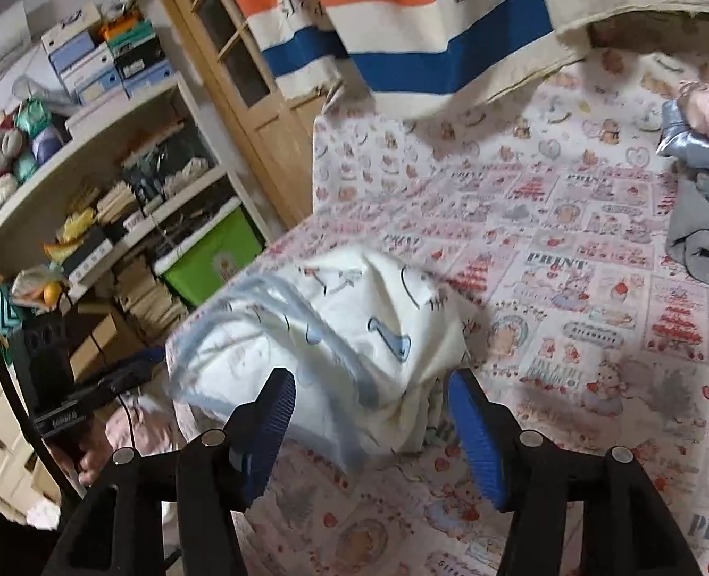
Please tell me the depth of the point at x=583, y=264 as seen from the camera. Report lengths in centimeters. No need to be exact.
21

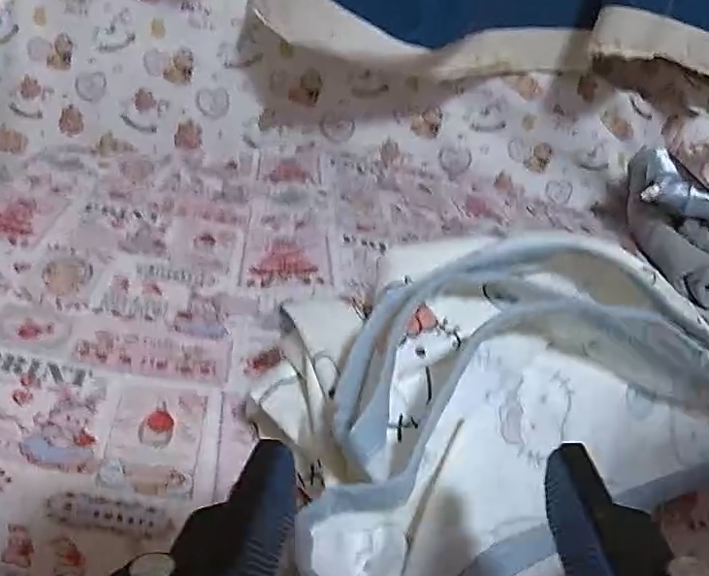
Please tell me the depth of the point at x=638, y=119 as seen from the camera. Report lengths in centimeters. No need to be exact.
60

